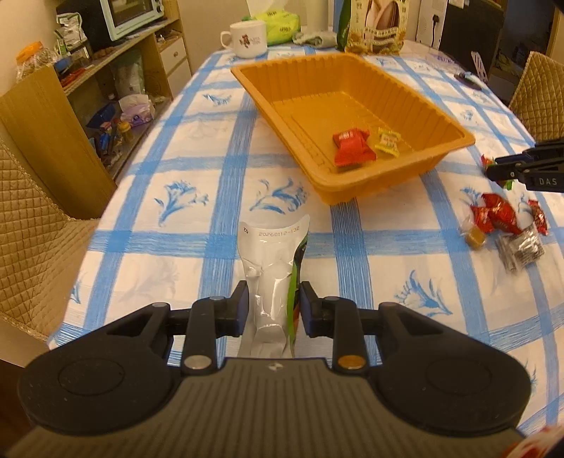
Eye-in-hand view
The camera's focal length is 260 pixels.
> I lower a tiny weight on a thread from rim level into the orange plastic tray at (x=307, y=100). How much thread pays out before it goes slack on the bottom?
6.5 centimeters
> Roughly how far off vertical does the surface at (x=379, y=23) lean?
0 deg
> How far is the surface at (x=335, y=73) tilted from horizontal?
73 deg
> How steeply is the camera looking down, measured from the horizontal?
56 deg
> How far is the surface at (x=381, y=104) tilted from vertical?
17 deg
